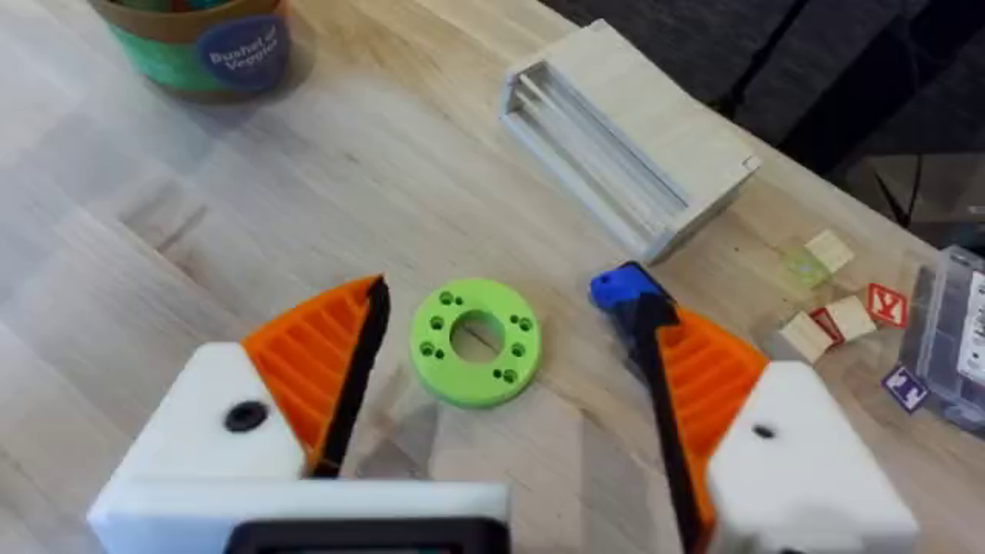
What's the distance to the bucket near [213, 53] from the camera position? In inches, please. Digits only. 15.4
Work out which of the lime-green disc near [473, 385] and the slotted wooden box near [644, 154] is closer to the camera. lime-green disc
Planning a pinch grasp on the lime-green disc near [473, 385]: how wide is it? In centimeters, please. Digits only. 8.5
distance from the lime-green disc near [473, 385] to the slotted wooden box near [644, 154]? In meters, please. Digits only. 0.212
